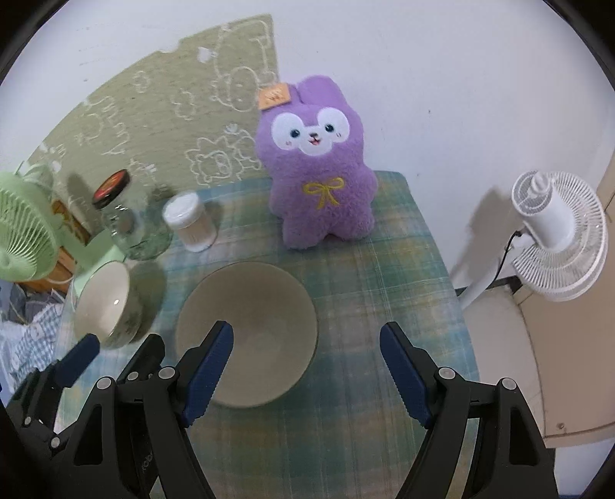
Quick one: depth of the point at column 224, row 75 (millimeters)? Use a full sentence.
The z-distance from the camera to the point at column 224, row 75 is 231 mm.

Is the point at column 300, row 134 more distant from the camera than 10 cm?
Yes.

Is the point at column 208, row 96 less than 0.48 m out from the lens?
Yes.

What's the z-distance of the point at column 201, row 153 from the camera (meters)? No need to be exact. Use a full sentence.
The z-distance from the camera to the point at column 201, row 153 is 0.33 m.

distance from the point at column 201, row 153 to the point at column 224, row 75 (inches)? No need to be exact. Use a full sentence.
The 3D distance between the point at column 201, row 153 and the point at column 224, row 75 comes to 5 in.

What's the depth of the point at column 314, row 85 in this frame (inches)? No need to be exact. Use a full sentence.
The distance from the camera to the point at column 314, row 85 is 9 in.

